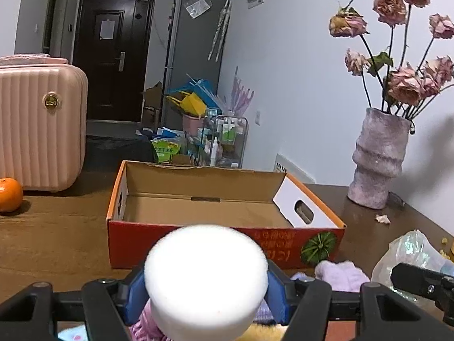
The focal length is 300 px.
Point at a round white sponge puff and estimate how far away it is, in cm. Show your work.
Location: (206, 278)
Endpoints: (145, 287), (267, 287)
Span in the image = 267 − 145 = 122 px
Physical span ≈ 5.0 cm
Distance = focal length × physical span / span in the image = 300 × 5.0 / 122 = 12.3 cm
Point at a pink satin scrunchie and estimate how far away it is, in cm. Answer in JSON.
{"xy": [149, 331], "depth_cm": 23.5}
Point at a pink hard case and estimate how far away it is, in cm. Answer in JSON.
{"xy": [12, 125], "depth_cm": 44.2}
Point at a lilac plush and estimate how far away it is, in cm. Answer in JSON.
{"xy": [343, 274], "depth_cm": 32.1}
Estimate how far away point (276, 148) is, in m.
1.742
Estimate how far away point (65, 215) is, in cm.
46.4
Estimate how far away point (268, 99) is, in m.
1.857
